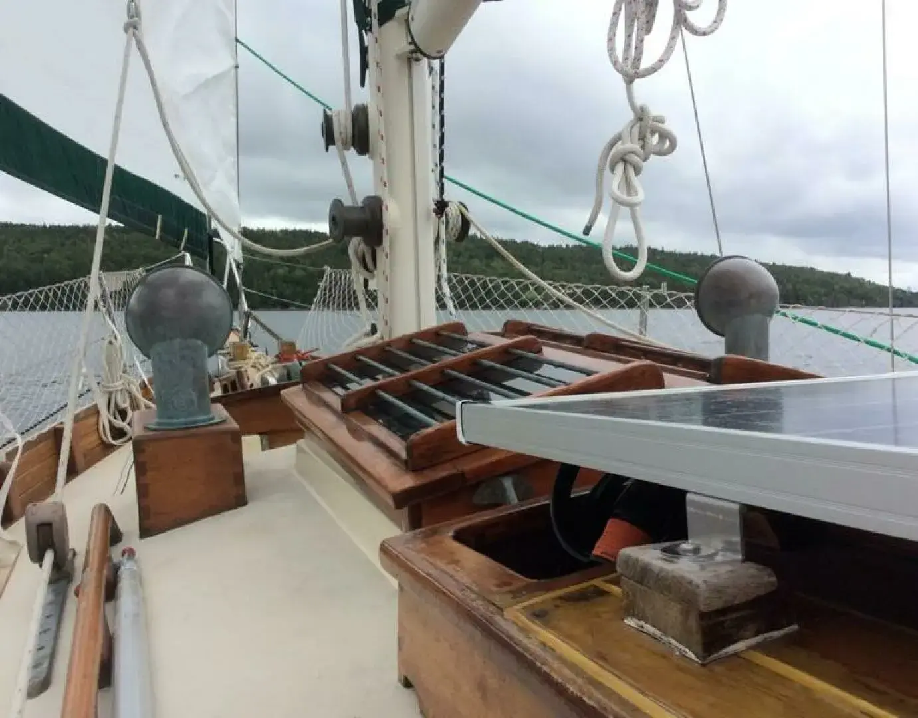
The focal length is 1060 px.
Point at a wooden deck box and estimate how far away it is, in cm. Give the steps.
Position in the image: (187, 472)
Opposite edges: (137, 506), (240, 434)
Span in the image = sqrt((240 - 137)**2 + (506 - 434)**2) = 126 px
Physical span ~ 23.5 cm
Depth = focal length * physical span / span in the image = 1060 * 23.5 / 126 = 197.7 cm
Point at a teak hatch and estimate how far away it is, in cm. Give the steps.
Position in the image: (451, 369)
Opposite edges: (308, 431), (770, 365)
Span in the image = sqrt((770 - 308)**2 + (431 - 365)**2) = 467 px
Physical span ~ 80.5 cm
Depth = focal length * physical span / span in the image = 1060 * 80.5 / 467 = 182.7 cm
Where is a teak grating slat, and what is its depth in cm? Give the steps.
Position in the image: (437, 372)
Opposite edges: (342, 403), (538, 341)
Span in the image = sqrt((538 - 342)**2 + (403 - 341)**2) = 206 px
Physical span ~ 37.5 cm
Depth = focal length * physical span / span in the image = 1060 * 37.5 / 206 = 193.0 cm
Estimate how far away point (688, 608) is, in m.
1.062
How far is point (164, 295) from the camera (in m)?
1.987
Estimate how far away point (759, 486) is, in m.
0.939
